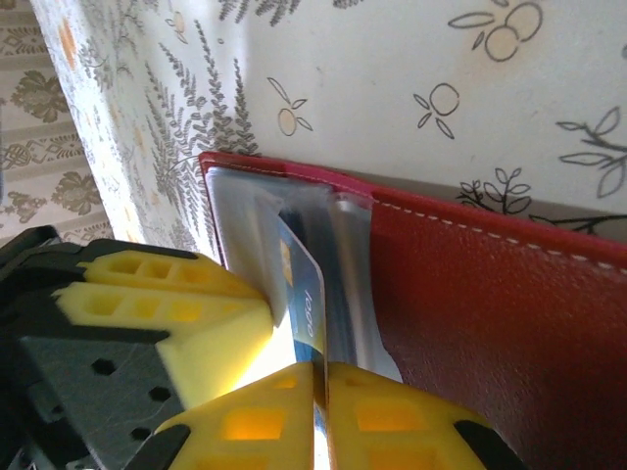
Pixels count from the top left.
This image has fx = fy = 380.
Assess if the point at 414,14 is at a larger distance from the camera than the point at 104,134. No.
